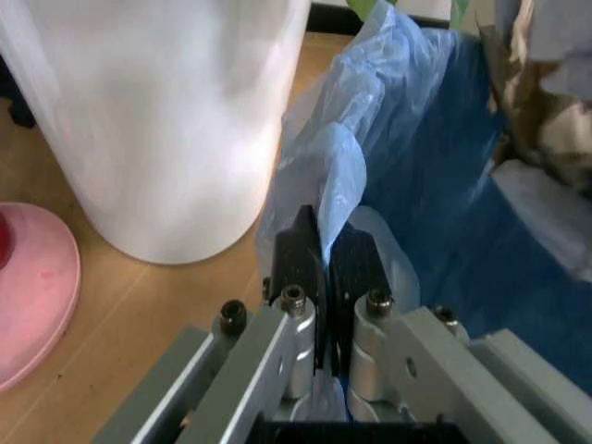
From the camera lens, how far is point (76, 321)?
0.427 meters

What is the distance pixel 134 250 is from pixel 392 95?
437 millimetres

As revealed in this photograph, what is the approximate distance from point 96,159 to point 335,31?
74.1 cm

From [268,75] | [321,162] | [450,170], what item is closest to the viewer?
[321,162]

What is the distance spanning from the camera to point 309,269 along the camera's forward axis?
9.8 centimetres

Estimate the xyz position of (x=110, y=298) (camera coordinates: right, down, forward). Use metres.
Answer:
(-0.278, 0.085, 0.450)

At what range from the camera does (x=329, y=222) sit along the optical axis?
10.5 centimetres

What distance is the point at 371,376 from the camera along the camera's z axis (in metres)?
0.090

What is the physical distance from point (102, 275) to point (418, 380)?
1.670 ft

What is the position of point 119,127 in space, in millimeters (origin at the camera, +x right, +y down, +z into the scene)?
(-179, -73, 306)

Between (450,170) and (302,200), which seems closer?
(302,200)

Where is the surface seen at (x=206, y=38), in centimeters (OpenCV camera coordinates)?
(-7.6, -12.0, 26.0)

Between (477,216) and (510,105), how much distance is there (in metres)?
0.078

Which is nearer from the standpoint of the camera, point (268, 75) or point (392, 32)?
point (392, 32)

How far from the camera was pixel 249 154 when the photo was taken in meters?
0.402

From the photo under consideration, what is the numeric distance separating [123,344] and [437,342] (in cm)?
46.7

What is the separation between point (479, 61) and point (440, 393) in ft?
0.519

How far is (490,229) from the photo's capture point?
234mm

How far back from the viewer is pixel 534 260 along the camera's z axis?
0.221 metres

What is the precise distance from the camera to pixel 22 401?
14.78 inches

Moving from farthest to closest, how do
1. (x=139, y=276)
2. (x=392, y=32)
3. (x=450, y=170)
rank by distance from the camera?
(x=139, y=276) > (x=450, y=170) > (x=392, y=32)

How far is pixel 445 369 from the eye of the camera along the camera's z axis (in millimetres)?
64

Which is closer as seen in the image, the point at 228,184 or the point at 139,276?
the point at 228,184
